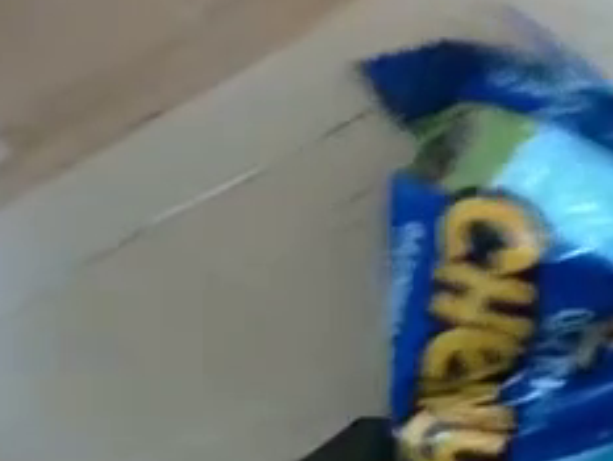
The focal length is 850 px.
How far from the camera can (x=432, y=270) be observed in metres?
0.081

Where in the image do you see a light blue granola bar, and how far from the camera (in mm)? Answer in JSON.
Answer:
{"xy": [548, 364], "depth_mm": 81}

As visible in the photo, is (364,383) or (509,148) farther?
(364,383)

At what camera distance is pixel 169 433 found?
11.3cm

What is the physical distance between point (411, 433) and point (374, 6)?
44 mm

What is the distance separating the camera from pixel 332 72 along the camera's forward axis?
0.094 metres

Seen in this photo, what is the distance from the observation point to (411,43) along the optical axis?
0.091 m

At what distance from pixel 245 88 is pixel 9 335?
43 millimetres

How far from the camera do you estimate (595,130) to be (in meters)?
0.078

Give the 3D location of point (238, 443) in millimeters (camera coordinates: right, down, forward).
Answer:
(-8, 28, 112)

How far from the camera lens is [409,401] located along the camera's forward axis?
0.279ft

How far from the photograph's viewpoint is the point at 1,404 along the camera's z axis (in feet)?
0.375

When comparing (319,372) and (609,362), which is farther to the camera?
(319,372)

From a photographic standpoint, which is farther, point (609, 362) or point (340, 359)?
point (340, 359)

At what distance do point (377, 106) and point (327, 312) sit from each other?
0.084 ft

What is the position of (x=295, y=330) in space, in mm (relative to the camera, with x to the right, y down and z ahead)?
(-1, 12, 105)

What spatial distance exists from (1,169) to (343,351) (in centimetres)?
4.4

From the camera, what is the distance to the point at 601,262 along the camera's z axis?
76 millimetres
